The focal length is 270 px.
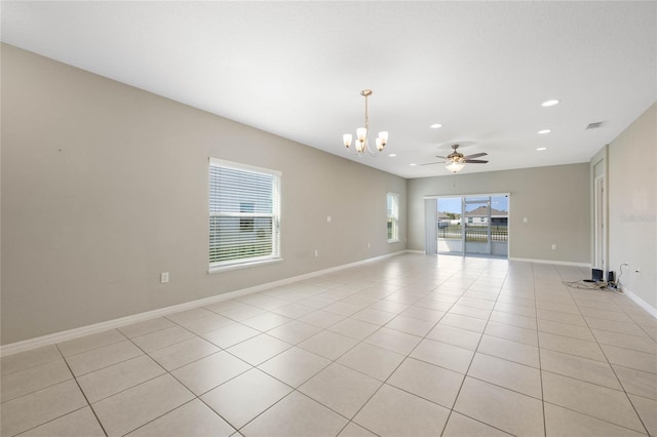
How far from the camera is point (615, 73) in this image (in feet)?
8.81

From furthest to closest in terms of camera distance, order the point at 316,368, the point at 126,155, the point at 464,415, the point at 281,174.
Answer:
the point at 281,174, the point at 126,155, the point at 316,368, the point at 464,415

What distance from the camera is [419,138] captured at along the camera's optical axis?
4.96 metres

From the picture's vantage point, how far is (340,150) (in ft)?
19.1

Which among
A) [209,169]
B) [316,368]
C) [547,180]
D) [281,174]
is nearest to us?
[316,368]

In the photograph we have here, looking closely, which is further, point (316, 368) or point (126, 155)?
point (126, 155)

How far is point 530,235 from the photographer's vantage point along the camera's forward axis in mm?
7641

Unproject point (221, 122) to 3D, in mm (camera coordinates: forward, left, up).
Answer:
(4000, 1597, 1429)

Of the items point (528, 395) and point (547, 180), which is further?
point (547, 180)

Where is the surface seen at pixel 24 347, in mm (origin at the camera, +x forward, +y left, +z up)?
(2443, 2767, -1171)

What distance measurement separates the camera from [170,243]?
344 cm

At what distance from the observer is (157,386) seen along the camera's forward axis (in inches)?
77.2

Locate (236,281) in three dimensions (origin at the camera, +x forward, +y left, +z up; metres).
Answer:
(4.18, 1.43, -0.98)

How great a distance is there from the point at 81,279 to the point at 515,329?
4641 millimetres

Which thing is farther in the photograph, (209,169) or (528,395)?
(209,169)

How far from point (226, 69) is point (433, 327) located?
3541 mm

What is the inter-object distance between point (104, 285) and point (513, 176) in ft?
31.0

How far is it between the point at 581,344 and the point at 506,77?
9.07ft

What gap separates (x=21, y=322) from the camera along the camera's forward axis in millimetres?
2434

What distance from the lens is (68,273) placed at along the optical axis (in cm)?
268

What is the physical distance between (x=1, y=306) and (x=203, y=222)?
1947 millimetres

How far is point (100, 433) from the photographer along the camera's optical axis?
1540mm

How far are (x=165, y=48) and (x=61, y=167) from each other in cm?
158
